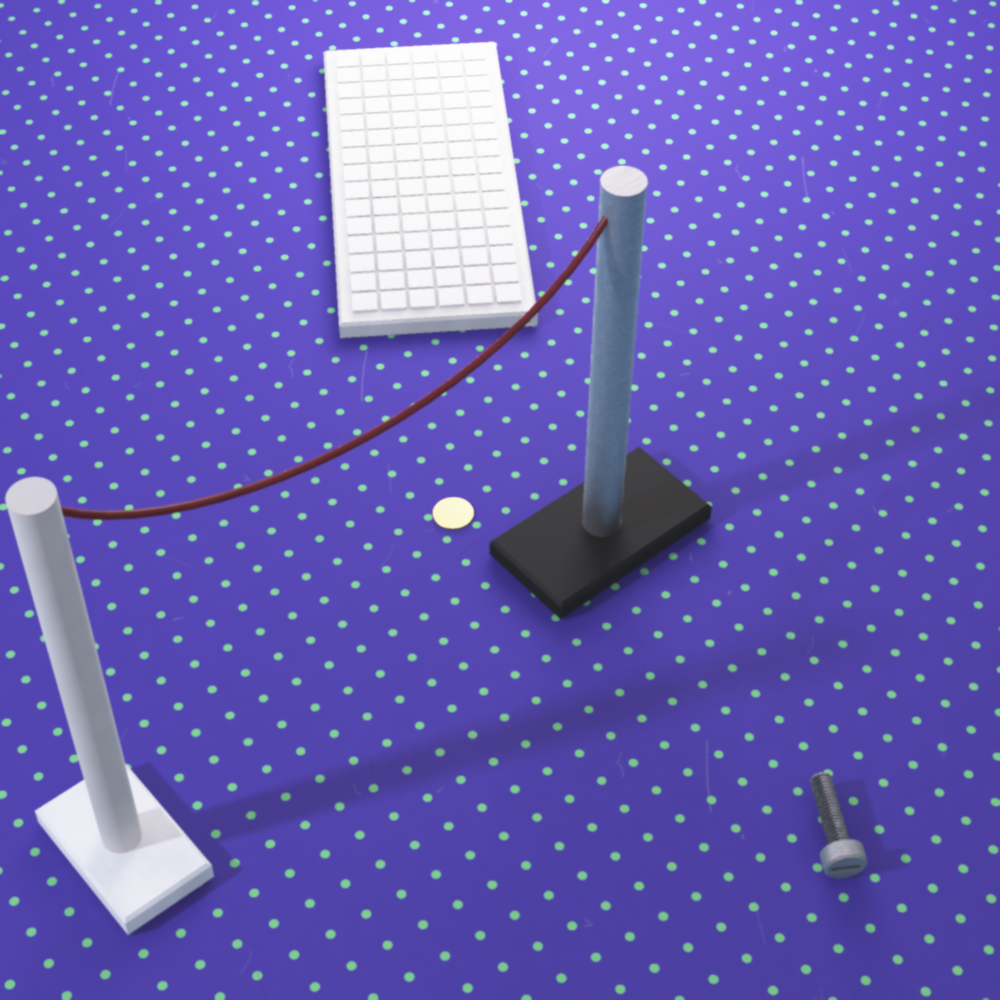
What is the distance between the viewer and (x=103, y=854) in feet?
3.299

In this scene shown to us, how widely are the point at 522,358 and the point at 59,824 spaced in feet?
1.437

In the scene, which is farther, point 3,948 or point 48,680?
point 48,680

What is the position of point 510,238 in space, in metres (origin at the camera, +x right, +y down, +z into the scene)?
(0.007, -0.177, 1.322)

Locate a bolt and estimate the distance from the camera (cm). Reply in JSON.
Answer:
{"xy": [839, 846], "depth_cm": 100.2}

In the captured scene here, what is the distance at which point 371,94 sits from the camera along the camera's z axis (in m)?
1.427

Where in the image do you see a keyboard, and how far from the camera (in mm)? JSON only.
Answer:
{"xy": [424, 192], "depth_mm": 1358}

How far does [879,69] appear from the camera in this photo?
4.847 ft

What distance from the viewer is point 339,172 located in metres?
1.372

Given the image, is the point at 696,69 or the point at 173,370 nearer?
the point at 173,370

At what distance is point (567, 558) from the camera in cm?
113.8

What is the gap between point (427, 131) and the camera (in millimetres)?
1398

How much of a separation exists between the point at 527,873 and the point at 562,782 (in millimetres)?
59

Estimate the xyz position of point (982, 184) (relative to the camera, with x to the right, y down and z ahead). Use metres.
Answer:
(0.344, -0.225, 1.388)

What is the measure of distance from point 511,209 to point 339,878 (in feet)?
1.727

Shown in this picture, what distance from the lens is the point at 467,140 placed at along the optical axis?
54.86 inches

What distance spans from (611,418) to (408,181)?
36.1 centimetres

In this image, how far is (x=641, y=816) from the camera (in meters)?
1.039

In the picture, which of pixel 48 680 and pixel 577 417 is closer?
pixel 48 680
